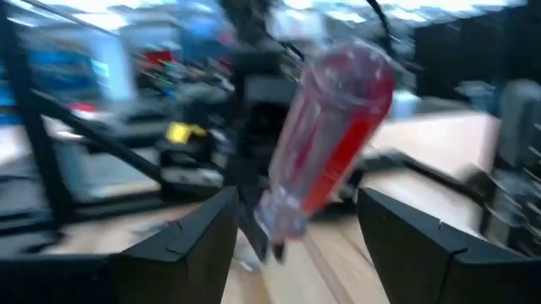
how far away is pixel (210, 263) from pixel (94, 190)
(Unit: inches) 25.6 inches.
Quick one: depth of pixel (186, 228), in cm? 7.1 centimeters.
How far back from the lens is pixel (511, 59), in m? 0.287 meters.
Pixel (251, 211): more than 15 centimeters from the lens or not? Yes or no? Yes.
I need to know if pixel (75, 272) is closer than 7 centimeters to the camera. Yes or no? Yes.
